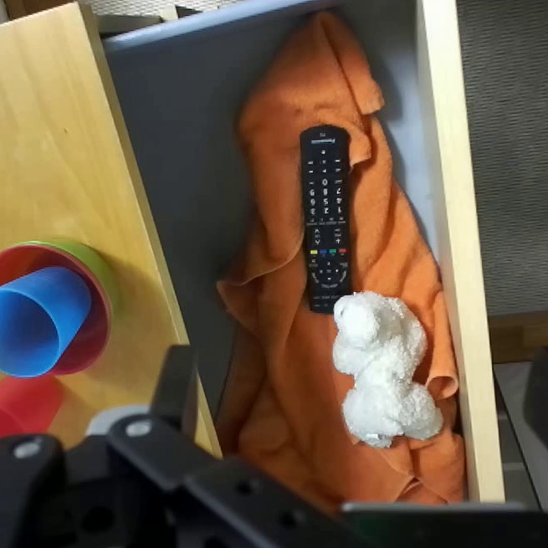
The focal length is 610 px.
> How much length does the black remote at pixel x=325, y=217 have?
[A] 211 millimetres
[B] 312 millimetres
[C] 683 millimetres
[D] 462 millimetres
[A] 211 millimetres
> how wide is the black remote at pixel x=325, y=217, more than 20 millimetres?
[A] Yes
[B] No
[A] Yes
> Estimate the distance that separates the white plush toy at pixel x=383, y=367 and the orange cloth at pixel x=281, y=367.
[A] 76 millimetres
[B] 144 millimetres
[B] 144 millimetres
